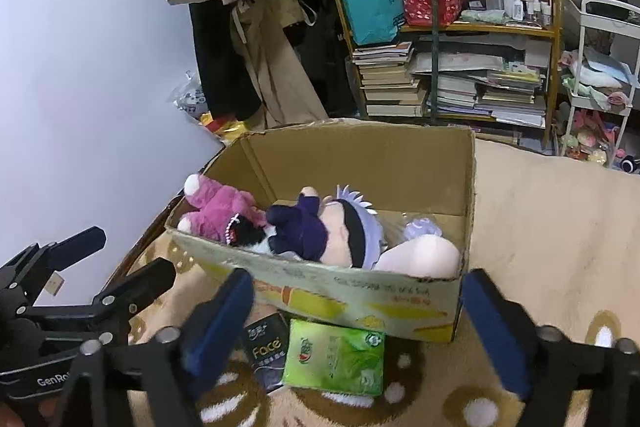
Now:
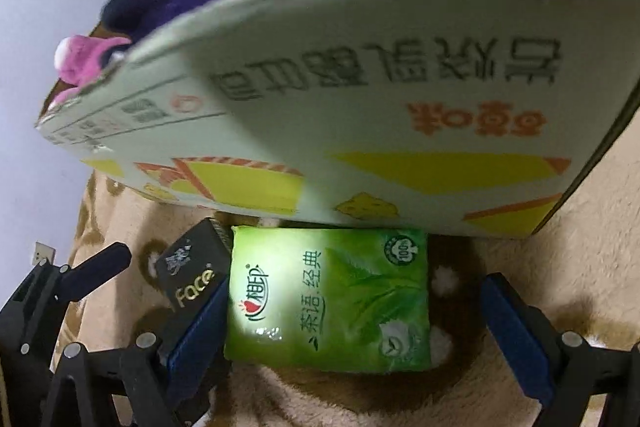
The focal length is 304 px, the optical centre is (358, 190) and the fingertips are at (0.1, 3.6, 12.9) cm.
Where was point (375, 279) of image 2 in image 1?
[360, 351]
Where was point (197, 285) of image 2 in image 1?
[269, 347]
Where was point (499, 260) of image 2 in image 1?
[433, 353]
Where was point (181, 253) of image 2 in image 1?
[259, 329]
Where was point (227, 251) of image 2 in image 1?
[288, 331]
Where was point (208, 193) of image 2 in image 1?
[287, 302]
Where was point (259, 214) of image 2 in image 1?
[307, 316]
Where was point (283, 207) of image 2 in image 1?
[325, 315]
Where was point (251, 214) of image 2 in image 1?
[302, 315]
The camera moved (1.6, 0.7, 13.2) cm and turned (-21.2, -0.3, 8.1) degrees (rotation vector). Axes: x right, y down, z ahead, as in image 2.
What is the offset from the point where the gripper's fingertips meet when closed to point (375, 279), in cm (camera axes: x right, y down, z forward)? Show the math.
Same point in image 1: (360, 351)
Lens distortion: too large to triangulate
Estimated depth ≈ 10.1 cm
Right of the camera = (x - centre x) · depth / focal length = (375 - 358) · 10.1 / 304 = 0.6 cm
Down from the camera = (y - centre y) · depth / focal length = (279 - 190) · 10.1 / 304 = 3.0 cm
From the fingertips = (right, down, depth) - fingertips = (0.6, 3.0, 10.1) - (0.1, 3.6, 12.9) = (0.5, -0.6, -2.8) cm
Between the fingers? maybe
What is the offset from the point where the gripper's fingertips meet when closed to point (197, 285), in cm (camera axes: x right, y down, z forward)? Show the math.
Same point in image 1: (269, 347)
Lens distortion: too large to triangulate
Estimated depth ≈ 12.5 cm
Right of the camera ≈ -7.7 cm
Down from the camera ≈ 4.5 cm
From the fingertips = (right, down, depth) - fingertips = (-7.7, 4.5, 12.5) - (0.1, 3.6, 12.9) = (-7.8, 0.9, -0.4) cm
Between the fingers? no
